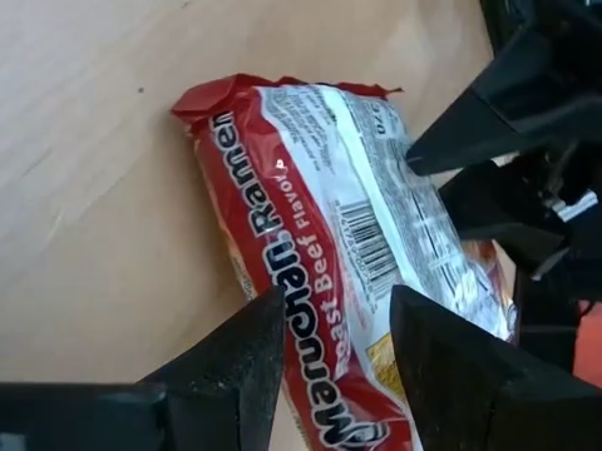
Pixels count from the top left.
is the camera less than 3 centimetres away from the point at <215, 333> nope
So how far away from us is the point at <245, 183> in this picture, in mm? 116
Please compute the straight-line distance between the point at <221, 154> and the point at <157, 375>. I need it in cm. 7.1
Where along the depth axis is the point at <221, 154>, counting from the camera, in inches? 4.6
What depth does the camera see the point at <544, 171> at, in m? 0.193
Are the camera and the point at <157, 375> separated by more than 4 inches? nope
